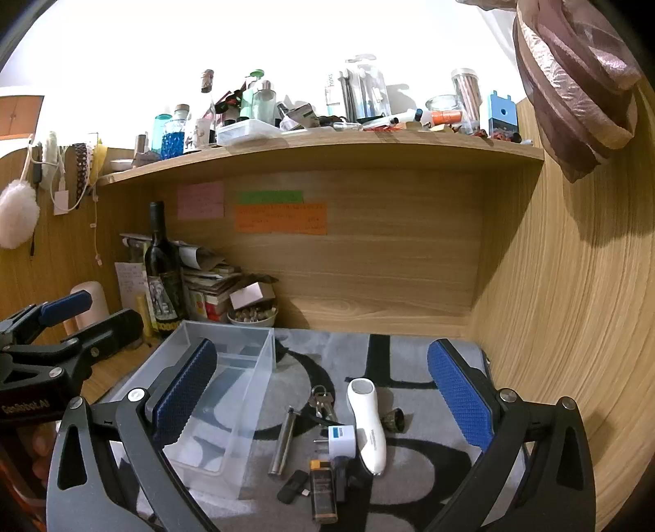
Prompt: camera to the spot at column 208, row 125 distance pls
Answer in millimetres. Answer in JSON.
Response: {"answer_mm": 328}

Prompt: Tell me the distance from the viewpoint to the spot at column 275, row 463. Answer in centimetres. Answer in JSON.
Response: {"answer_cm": 21.2}

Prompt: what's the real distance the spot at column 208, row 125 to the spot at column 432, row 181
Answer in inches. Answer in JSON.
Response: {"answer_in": 16.3}

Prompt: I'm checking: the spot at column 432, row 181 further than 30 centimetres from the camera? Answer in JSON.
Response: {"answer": true}

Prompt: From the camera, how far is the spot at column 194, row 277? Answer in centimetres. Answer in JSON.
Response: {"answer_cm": 47.3}

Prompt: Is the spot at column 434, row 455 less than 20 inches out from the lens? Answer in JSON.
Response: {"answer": true}

